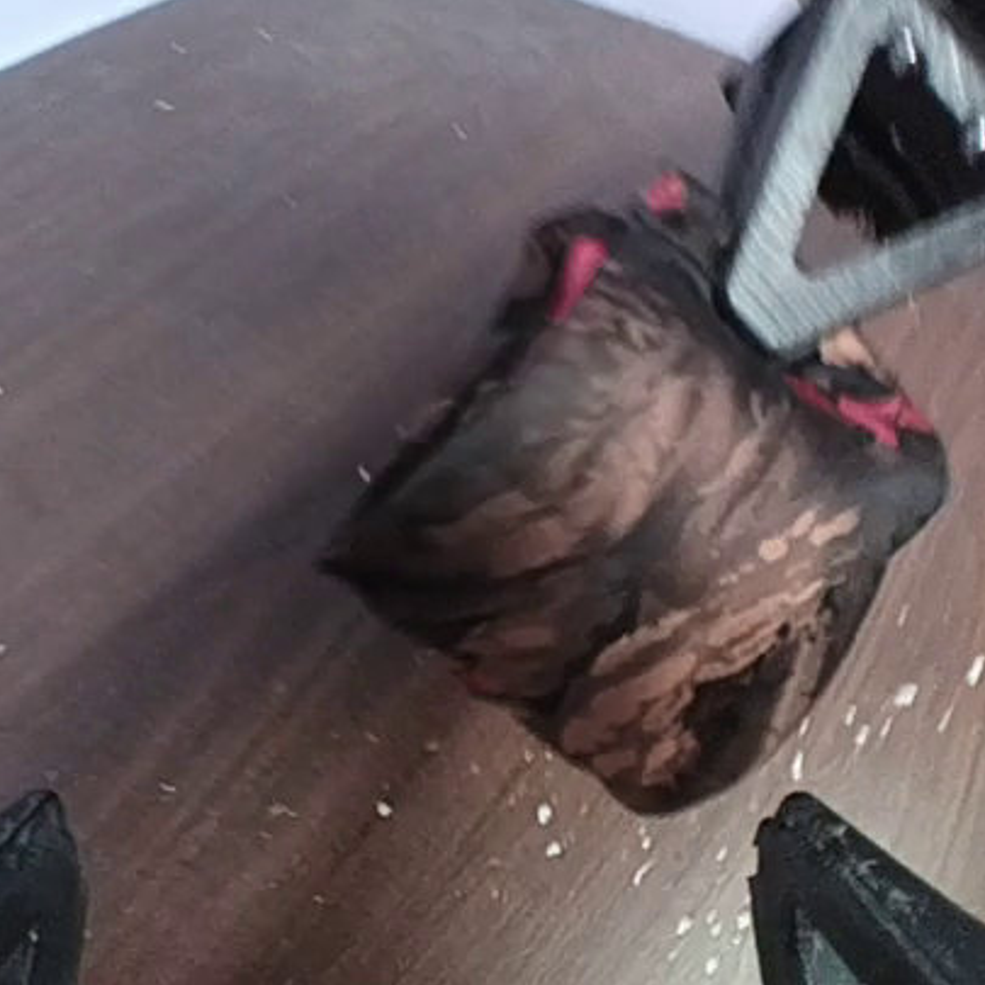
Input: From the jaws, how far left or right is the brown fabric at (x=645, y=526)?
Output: Close to 2.7 centimeters to the right.
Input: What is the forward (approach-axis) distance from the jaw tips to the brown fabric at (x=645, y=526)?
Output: About 2.0 centimeters.
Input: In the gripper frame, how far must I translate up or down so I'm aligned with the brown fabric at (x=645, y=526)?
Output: Nudge it 3.6 centimeters up.
